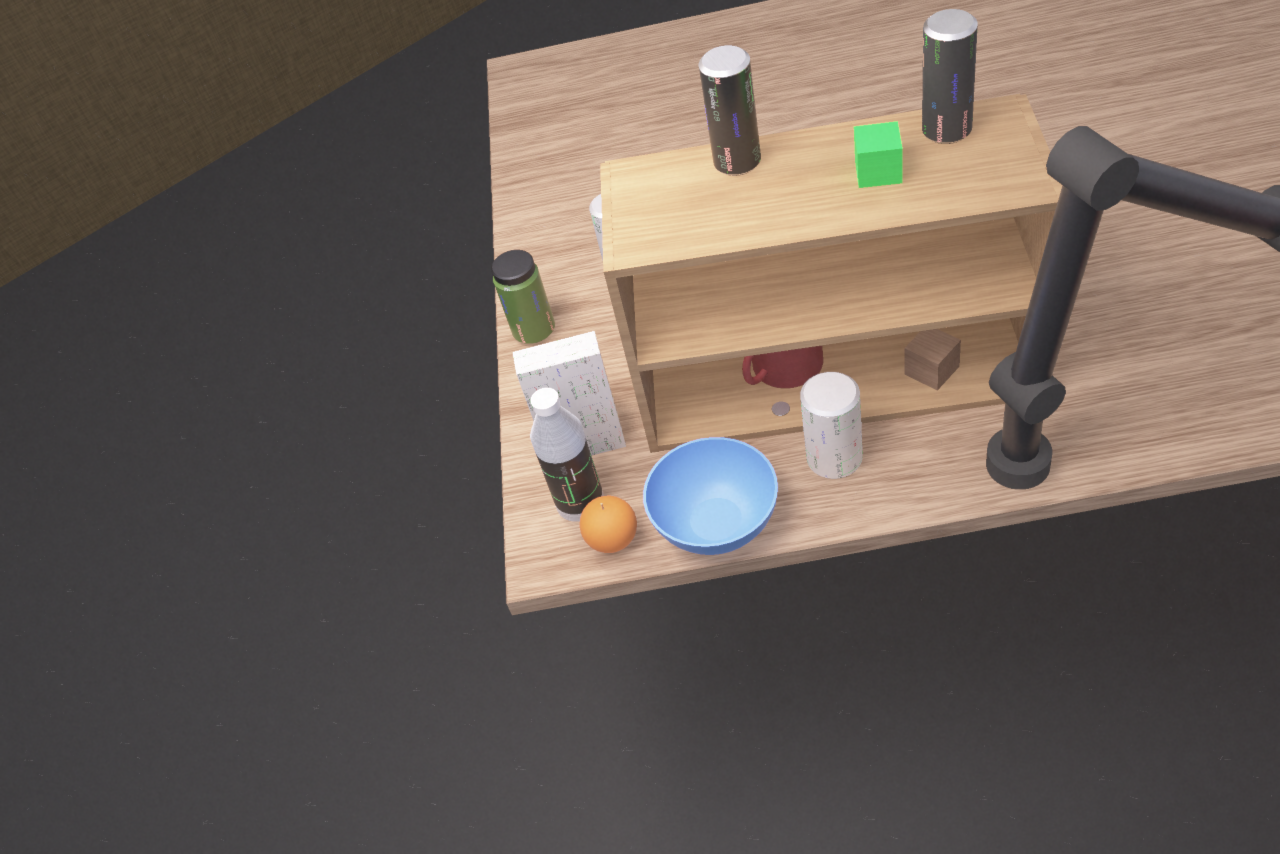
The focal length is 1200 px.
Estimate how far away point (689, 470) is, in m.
1.43
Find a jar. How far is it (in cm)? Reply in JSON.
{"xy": [522, 296], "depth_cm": 157.2}
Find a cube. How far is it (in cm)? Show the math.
Pixel: (878, 154)
Edge pixels: (875, 124), (881, 185)
Size in the image = sqrt((881 - 875)^2 + (185 - 124)^2) = 61 px
True size ≈ 6.3 cm
Distance from the camera = focal length * true size / size in the image = 1200 * 6.3 / 61 = 123.9 cm
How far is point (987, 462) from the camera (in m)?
1.37
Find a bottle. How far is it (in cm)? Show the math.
Pixel: (563, 455)
Edge pixels: (539, 463), (587, 445)
Size in the image = sqrt((587 - 539)^2 + (463 - 445)^2) = 51 px
True size ≈ 5.8 cm
Distance from the camera = focal length * true size / size in the image = 1200 * 5.8 / 51 = 136.5 cm
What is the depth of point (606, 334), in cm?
163.3
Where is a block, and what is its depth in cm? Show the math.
Pixel: (932, 357)
Edge pixels: (907, 345), (956, 368)
Size in the image = sqrt((956 - 907)^2 + (368 - 345)^2) = 54 px
True size ≈ 6.8 cm
Distance from the camera = focal length * true size / size in the image = 1200 * 6.8 / 54 = 151.1 cm
